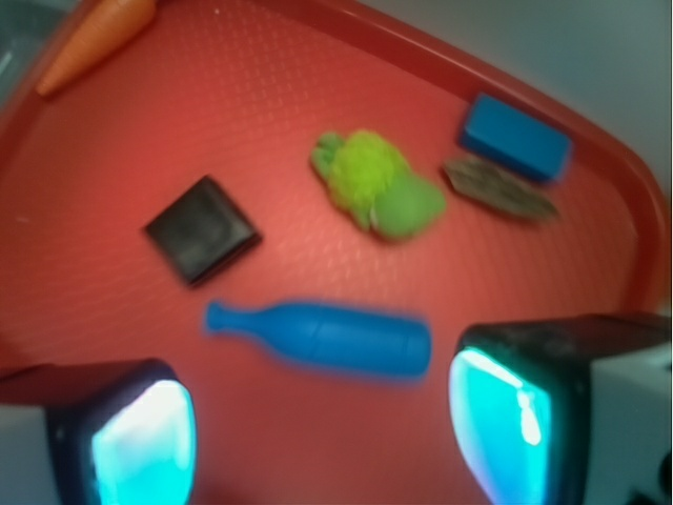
Query: From where this photo was taken, how far away is the surface at x=432, y=174 (centimetres)?
Result: 21.7
Query: What distance separates the surface at x=79, y=210 from the camera (centimetres)?
Result: 21.1
Query: Could you tell me how far apart the surface at x=79, y=210 and the surface at x=255, y=37 really are (centimetres)?
Result: 16.3
Query: Does the surface at x=394, y=386 appear closer to the camera than the surface at x=255, y=37 in this picture? Answer yes or no.
Result: yes
Query: Estimate the camera's range to the surface at x=248, y=71. (in centimetres)
Result: 22.6
